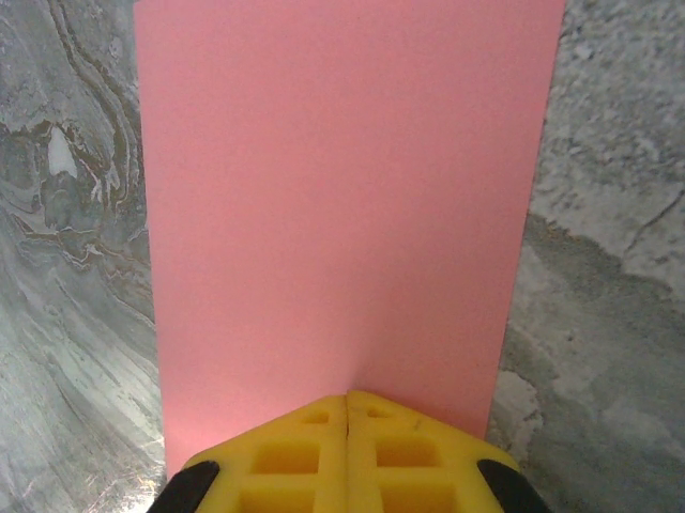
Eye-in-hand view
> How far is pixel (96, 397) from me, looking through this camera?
From the viewpoint of this photo, pixel (96, 397) is 171 mm away.
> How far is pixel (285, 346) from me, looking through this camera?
From the viewpoint of this photo, pixel (285, 346) is 102 mm away.
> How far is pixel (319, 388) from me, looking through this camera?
From the viewpoint of this photo, pixel (319, 388) is 99 mm away.
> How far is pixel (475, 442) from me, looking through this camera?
From the viewpoint of this photo, pixel (475, 442) is 68 mm away.
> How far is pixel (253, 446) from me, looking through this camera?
From the viewpoint of this photo, pixel (253, 446) is 69 mm away.
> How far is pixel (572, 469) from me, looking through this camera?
From the viewpoint of this photo, pixel (572, 469) is 70 mm away.
